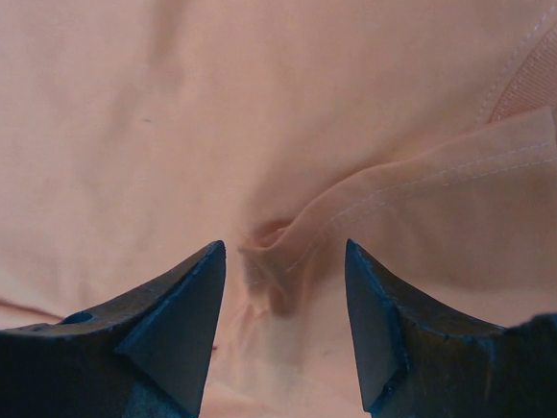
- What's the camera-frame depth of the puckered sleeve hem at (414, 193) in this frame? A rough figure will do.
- 0.15 m
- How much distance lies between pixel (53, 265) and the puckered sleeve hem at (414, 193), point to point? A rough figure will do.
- 0.18 m
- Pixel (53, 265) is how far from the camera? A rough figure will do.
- 0.20 m
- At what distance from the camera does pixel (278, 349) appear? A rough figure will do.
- 0.19 m
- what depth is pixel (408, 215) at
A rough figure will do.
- 0.16 m
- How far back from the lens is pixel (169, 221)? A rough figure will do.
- 0.18 m
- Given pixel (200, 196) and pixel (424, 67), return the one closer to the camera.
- pixel (424, 67)
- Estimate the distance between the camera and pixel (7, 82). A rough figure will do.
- 0.17 m
